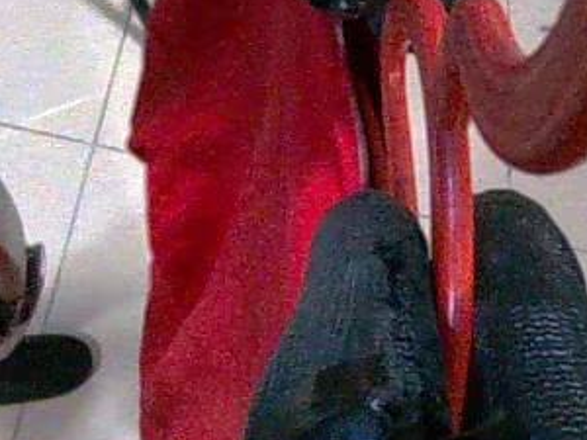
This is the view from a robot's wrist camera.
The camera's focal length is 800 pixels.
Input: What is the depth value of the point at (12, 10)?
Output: 96.8 centimeters
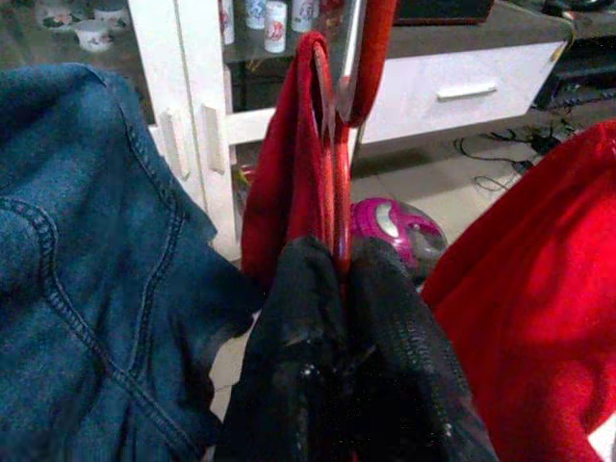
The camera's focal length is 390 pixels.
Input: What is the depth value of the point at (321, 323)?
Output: 6.1 centimeters
